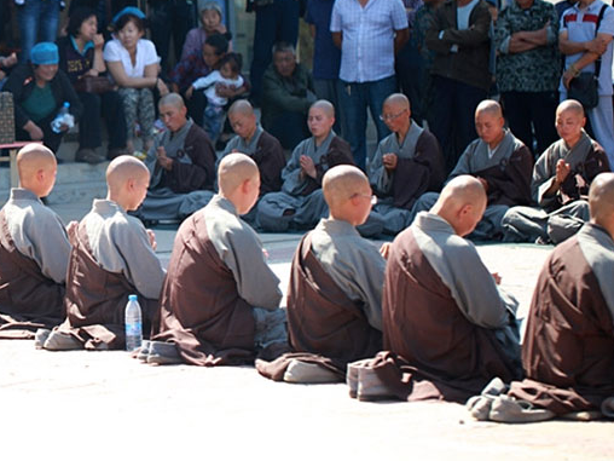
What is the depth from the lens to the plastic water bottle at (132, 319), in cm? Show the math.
Edge pixels: (132, 294), (134, 351)
Physical size parallel to the image plane ~ 30.1 cm
Size in the image = sqrt((134 - 132)**2 + (351 - 294)**2) = 57 px
Focal length ~ 1660 px
Distance = focal length * physical size / size in the image = 1660 * 30.1 / 57 = 876.6 cm
